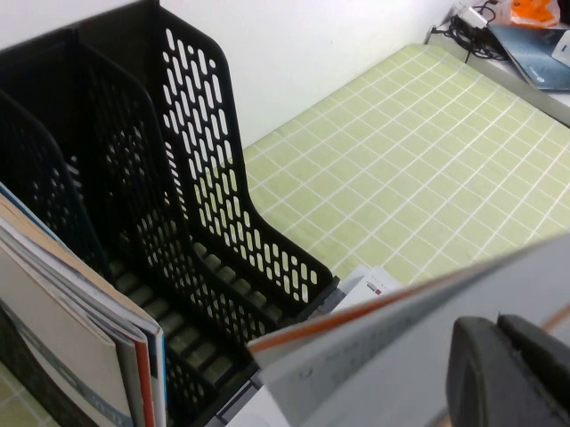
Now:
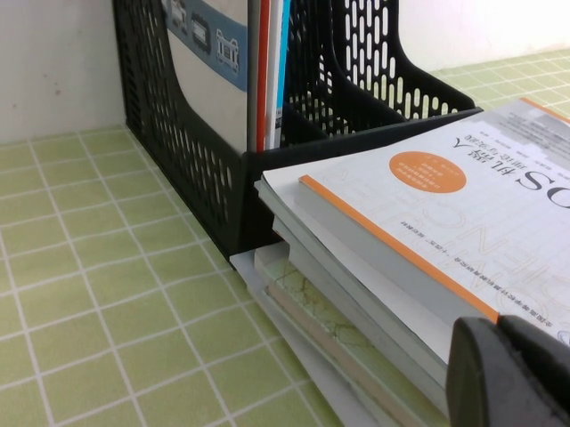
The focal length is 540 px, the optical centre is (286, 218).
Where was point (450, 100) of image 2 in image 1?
[307, 262]
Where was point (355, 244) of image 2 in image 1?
out of view
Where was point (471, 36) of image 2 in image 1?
[304, 95]
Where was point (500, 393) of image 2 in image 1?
on the gripper
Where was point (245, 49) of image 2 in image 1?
[130, 426]
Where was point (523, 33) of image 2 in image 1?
[349, 72]
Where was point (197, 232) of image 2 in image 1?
out of view
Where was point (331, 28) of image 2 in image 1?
[177, 181]
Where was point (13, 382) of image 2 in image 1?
out of view
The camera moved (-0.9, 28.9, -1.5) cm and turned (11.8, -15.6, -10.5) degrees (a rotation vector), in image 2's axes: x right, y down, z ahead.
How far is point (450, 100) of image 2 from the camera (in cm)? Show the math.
In image 1: (307, 262)
Lens distortion: small
With the camera's turn undone = (307, 262) rotated by (-11.8, 15.6, 10.5) degrees = (443, 400)
Shift in y = 400 - 100 = 300 px
Pixels from centre = 400 - 218 = 182 px
Depth = (focal length * move down - pixels from centre * move ahead) / shift = (540 * 28.9 - 182 * (-1.5)) / 300 = (15606 - (-273)) / 300 = 15879 / 300 = 52.9 cm
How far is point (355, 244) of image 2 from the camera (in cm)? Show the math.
In image 1: out of view, so can't triangulate
Depth by eye: about 32.7 cm
